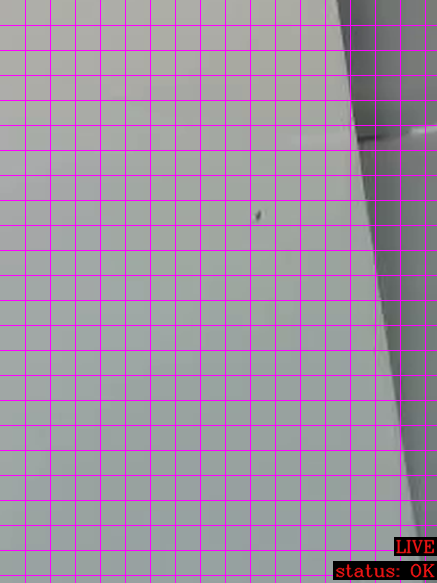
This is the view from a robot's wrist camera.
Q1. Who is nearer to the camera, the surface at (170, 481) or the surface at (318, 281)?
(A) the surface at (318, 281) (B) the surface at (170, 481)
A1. B

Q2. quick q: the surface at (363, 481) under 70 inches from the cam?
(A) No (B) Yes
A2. B

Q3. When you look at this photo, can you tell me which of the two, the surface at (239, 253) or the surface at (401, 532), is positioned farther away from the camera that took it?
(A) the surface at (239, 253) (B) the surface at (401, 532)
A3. B

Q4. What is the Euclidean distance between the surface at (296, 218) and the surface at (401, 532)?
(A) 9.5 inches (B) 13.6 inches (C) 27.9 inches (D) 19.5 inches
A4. A

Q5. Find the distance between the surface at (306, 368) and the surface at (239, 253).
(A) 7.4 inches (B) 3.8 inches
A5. B

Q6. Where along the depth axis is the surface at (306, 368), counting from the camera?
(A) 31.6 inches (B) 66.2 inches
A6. A

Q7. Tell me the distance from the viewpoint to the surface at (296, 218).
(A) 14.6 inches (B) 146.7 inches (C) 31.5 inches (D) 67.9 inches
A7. C

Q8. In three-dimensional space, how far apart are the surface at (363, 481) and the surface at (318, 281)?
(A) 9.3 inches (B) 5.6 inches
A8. B

